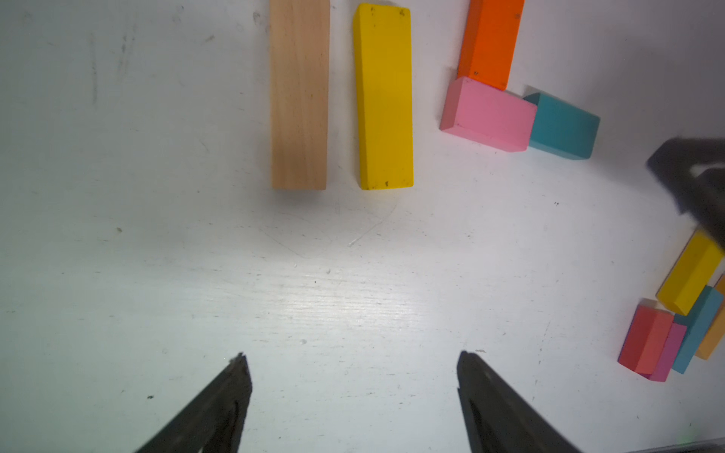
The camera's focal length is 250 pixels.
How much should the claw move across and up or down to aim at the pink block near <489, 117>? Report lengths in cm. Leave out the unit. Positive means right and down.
[7.8, -7.3]
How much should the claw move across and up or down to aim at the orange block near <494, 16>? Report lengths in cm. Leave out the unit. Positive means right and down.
[7.9, -12.2]
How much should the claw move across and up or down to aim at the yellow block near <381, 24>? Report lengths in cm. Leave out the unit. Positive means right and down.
[1.1, -11.6]
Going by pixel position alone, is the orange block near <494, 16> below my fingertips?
no
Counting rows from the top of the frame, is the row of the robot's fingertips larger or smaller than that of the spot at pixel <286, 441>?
smaller
